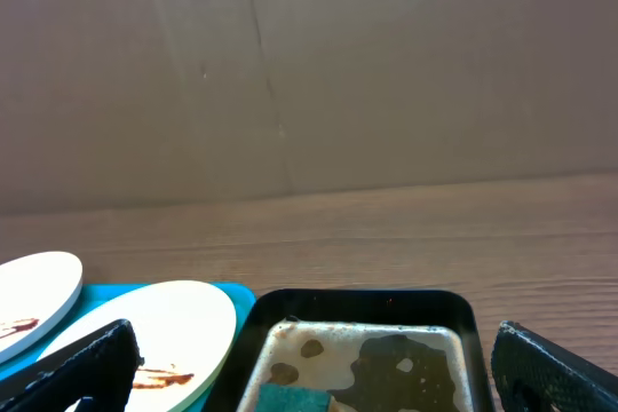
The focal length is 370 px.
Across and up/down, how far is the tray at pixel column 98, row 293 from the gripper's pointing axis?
10.3 in left and 8.4 in down.
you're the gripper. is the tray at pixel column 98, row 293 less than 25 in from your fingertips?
Yes.
